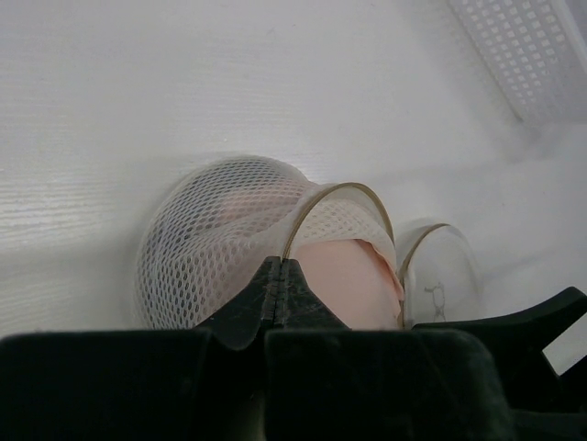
the point at <59, 169> or the point at <441, 157> in front:
point at <59, 169>
the point at <389, 178> depth from viewpoint (centimeters):
34.1
line length the point at <389, 178> to the point at <441, 157> (centimeters):
7.8
the point at <567, 19> depth from viewpoint (centimeters):
31.5
measured depth of the point at <71, 227> (centimeters):
21.8
the point at <572, 97> camera range (centimeters):
36.8
the point at <181, 144> range from camera (centimeters):
25.1
